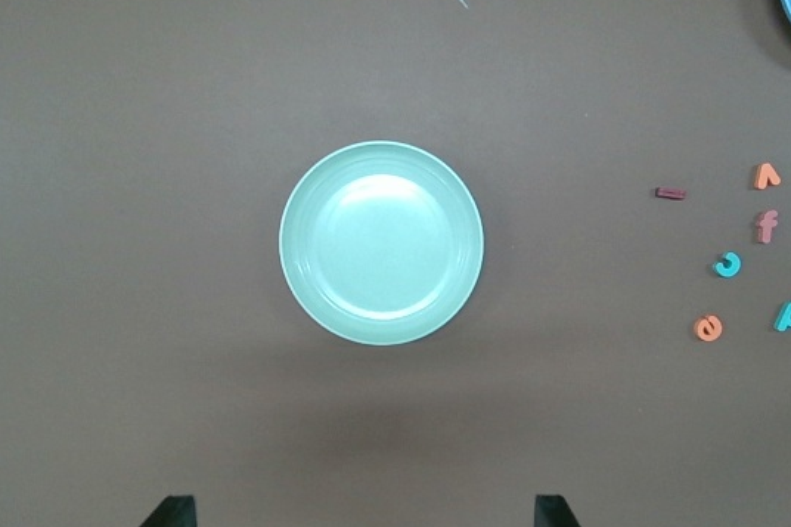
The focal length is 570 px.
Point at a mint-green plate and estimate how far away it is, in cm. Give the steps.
Position in the image: (380, 225)
Edges: (279, 243), (483, 243)
Apparent span = 483 − 279 = 204 px
Physical span ≈ 19.7 cm
Distance = focal length × physical span ÷ apparent span = 570 × 19.7 ÷ 204 = 55.0 cm
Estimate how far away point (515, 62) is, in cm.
55.4
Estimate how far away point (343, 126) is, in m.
0.562
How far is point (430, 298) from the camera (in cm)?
57.7
